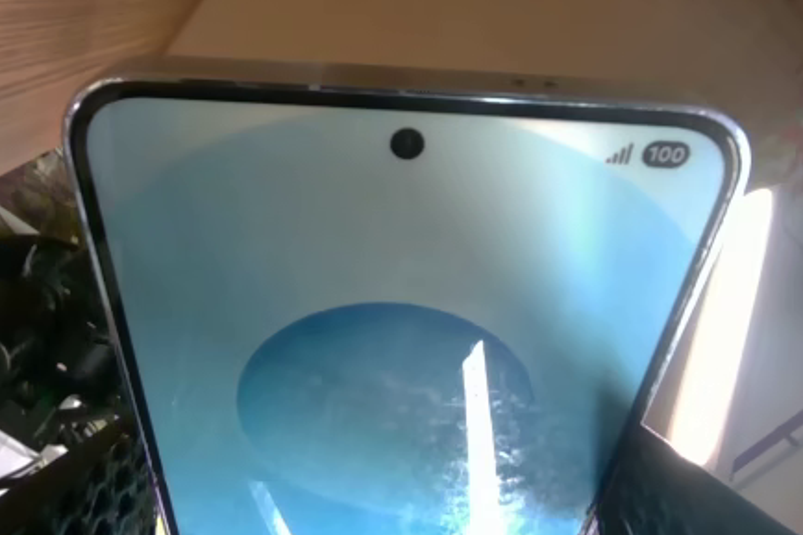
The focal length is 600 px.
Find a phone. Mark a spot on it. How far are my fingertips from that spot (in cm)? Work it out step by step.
Where the fingertips would meet: pixel (376, 443), depth: about 9.5 cm
Phone: pixel (400, 245), depth: about 6.9 cm
Ahead = object depth - fingertip depth = 6.9 - 9.5 = -2.6 cm
Right of the fingertips: about 0.3 cm
Down from the fingertips: about -3.2 cm
Straight-line distance = sqrt(ahead^2 + right^2 + down^2) = sqrt((-2.6)^2 + 0.3^2 + (-3.2)^2) = 4.1 cm
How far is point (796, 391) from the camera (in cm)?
247.4
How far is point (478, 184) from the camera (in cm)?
6.5
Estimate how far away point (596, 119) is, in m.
0.062
